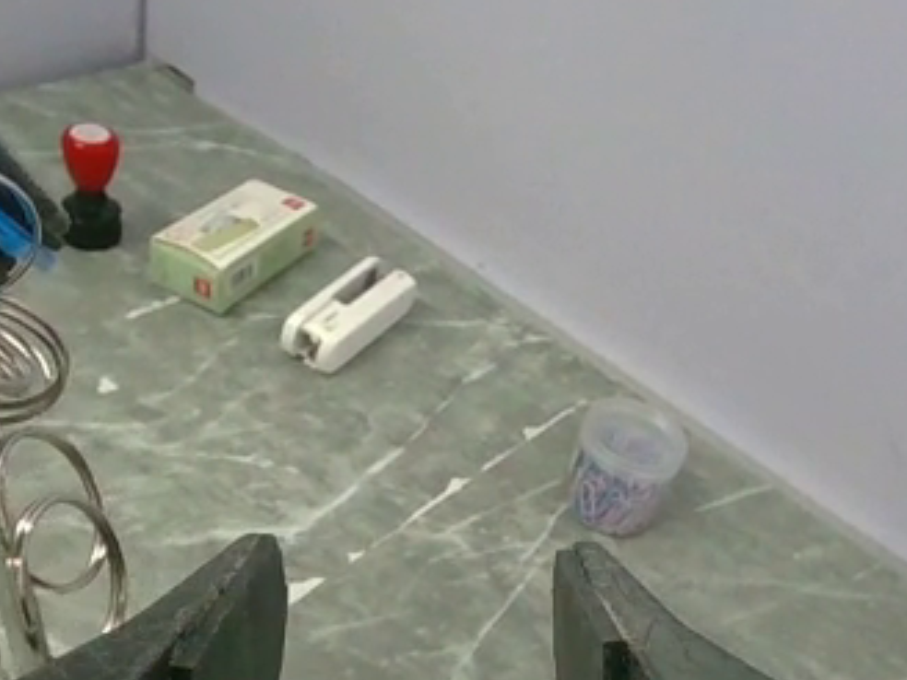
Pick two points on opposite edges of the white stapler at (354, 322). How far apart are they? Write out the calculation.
Physical size: about 4.3 cm
Endpoints: (327, 288), (370, 342)
Size in pixels = sqrt((370 - 327)^2 + (342 - 288)^2) = 69 px
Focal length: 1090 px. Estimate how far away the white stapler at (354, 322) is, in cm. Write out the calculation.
Depth = focal length * physical size / size in pixels = 1090 * 4.3 / 69 = 67.9 cm
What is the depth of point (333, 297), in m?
0.682
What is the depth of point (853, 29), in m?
0.571
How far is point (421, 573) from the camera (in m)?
0.568
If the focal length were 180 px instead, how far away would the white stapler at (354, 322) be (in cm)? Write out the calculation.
Depth = focal length * physical size / size in pixels = 180 * 4.3 / 69 = 11.2 cm
